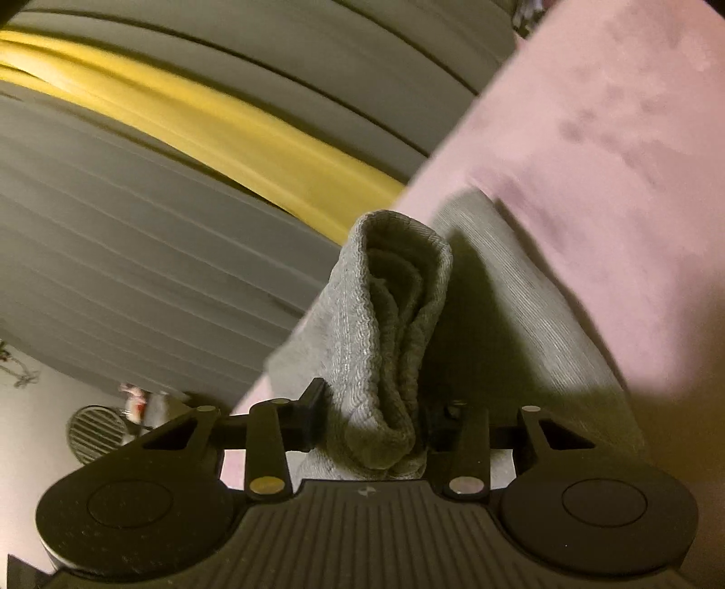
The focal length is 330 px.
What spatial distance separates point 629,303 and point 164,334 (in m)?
1.515

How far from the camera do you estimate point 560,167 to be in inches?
8.21

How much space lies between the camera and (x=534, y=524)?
4.2 centimetres

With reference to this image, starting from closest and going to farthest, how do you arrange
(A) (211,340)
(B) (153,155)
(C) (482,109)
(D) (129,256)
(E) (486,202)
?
(E) (486,202) → (C) (482,109) → (B) (153,155) → (D) (129,256) → (A) (211,340)

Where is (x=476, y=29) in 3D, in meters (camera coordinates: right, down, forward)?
(0.351, -0.844, 0.728)

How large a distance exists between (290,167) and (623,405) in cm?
99.8

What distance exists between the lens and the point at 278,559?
3.8 centimetres

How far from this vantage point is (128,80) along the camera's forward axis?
2.192ft

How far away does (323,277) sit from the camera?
1218mm

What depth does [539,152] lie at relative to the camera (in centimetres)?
23.2

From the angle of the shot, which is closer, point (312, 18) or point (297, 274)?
point (312, 18)

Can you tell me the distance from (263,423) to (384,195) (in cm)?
100.5

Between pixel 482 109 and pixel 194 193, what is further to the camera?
pixel 194 193

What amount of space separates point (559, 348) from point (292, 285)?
3.713 feet

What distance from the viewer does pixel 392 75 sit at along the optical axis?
2.678 ft

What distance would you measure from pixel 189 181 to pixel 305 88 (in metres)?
0.463

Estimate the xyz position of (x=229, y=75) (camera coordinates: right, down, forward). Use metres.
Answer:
(-0.389, -0.659, 0.750)

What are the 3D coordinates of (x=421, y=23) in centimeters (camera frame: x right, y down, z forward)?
(17.2, -82.0, 71.7)

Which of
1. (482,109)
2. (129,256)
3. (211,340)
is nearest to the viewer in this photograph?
(482,109)

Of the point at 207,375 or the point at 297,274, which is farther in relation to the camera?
the point at 207,375

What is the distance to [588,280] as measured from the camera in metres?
0.169

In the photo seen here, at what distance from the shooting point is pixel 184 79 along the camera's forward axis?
709 mm

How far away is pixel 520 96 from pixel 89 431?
224.3 centimetres
